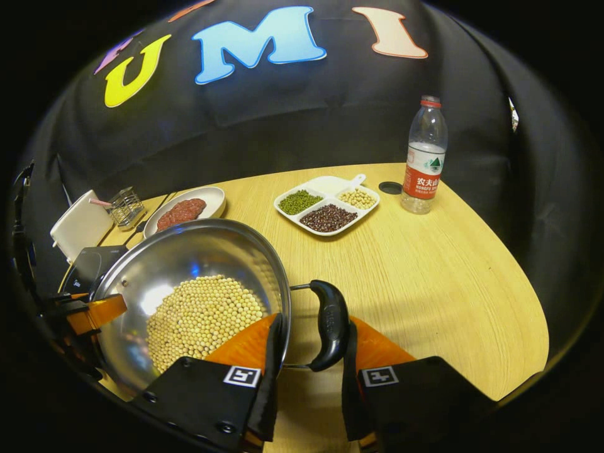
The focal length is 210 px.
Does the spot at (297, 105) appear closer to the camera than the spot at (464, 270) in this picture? No
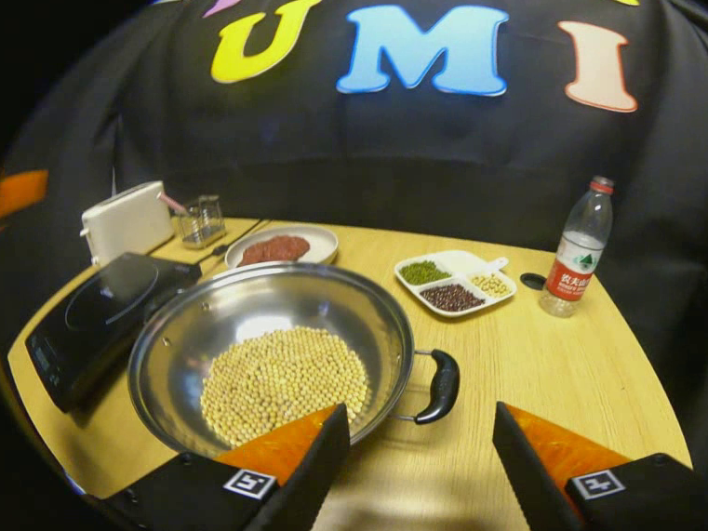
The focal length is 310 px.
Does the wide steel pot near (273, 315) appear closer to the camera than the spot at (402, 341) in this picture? No
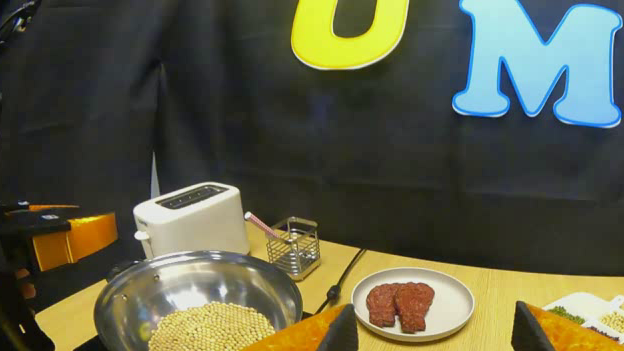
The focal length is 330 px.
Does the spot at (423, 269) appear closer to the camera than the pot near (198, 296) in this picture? No
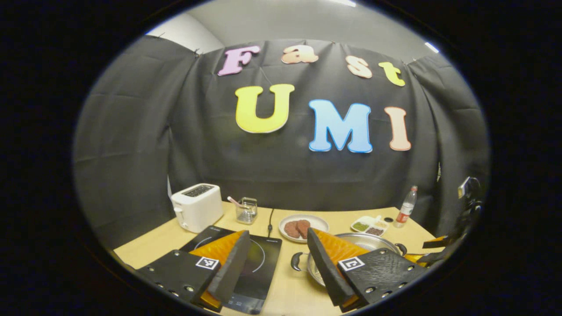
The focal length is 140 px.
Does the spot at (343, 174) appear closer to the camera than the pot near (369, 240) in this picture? No
